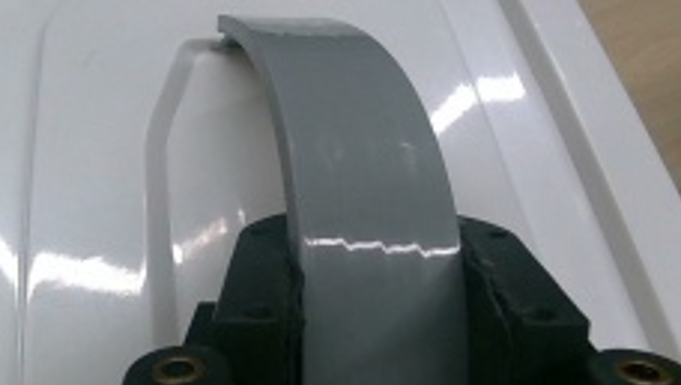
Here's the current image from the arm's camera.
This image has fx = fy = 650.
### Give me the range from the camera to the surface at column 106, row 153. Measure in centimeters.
Around 19.9 centimeters.

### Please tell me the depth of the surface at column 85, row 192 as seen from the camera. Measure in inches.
Around 7.5 inches.

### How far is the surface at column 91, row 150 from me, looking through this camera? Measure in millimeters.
Around 199 millimeters.

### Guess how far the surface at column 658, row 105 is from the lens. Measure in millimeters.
Around 394 millimeters.

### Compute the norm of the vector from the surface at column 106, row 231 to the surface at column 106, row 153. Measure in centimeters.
Around 2.7 centimeters.

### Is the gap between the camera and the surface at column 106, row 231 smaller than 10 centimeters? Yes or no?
No.

